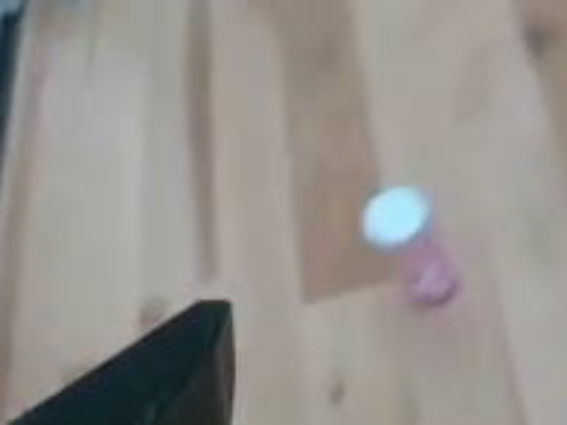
Let me know the depth of pixel (524, 33). Use centimetres.
48.5 cm
What's farther from the viewpoint: pixel (510, 202) or pixel (10, 103)?
Pixel (10, 103)
What's the range from the camera to pixel (74, 327), in centimetres?
49.9 cm
depth of pixel (388, 144)
Use centimetres.
48.3 cm
